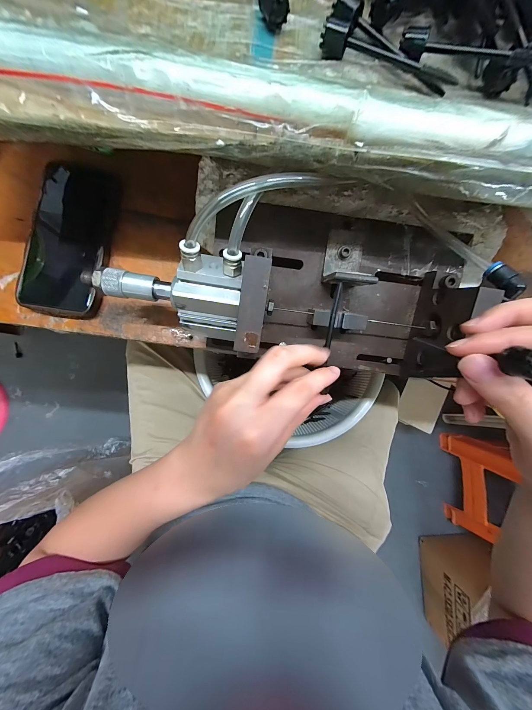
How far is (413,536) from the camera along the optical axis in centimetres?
105.9

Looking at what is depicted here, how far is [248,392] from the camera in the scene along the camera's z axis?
14.9 cm

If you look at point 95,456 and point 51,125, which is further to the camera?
point 95,456

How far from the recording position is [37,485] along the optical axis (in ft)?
1.796

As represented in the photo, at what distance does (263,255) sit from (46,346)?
1.112m

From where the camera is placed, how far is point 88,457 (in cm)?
73.5

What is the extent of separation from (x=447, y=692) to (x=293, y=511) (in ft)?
0.639

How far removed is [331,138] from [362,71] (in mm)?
55

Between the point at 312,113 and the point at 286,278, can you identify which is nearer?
the point at 312,113

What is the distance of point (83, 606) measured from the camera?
170 mm

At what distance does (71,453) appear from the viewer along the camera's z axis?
699 mm

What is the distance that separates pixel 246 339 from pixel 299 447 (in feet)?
1.087

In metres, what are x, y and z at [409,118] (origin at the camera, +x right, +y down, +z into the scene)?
(0.083, -0.137, 0.143)

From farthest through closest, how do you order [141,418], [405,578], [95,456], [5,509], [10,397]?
[405,578] > [10,397] > [95,456] > [5,509] > [141,418]

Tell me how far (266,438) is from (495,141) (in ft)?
0.734

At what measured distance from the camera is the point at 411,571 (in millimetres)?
1060

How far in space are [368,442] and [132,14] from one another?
545mm

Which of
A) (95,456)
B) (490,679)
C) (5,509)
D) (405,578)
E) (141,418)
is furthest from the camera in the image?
(405,578)

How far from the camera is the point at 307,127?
0.147m

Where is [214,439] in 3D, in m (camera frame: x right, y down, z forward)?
(-0.033, 0.054, 0.157)

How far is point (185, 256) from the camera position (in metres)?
0.180

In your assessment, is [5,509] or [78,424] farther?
[78,424]

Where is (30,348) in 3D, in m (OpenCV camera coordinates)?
(-0.901, -0.026, 0.946)
